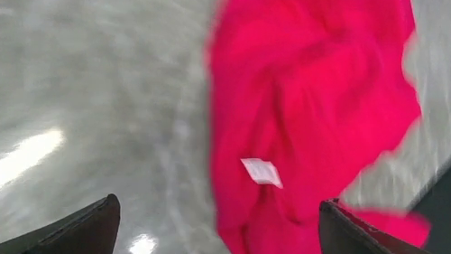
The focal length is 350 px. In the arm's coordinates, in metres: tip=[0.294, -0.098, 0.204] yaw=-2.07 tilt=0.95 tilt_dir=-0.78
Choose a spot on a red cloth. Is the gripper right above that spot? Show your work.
Red cloth: pixel (314, 98)
Going straight down, the gripper lands at: (149, 186)
Error right in the picture ≈ 0.161 m
Error up in the picture ≈ 0.092 m
Picture right, in the arm's axes = (cos(yaw), sin(yaw)) = (cos(-2.07), sin(-2.07)) = (-0.479, -0.878)
Picture up, in the arm's axes = (-sin(yaw), cos(yaw)) = (0.878, -0.479)
Move = error right × picture right + error up × picture up = 0.161 × (-0.479, -0.878) + 0.092 × (0.878, -0.479) = (0.004, -0.185) m
Target = tip + move = (0.294, -0.098) + (0.004, -0.185) = (0.298, -0.283) m
Distance to move = √(0.004² + (-0.185)²) = 0.185 m
Lined up (within 0.02 m)? 0.185 ≥ 0.02, so no
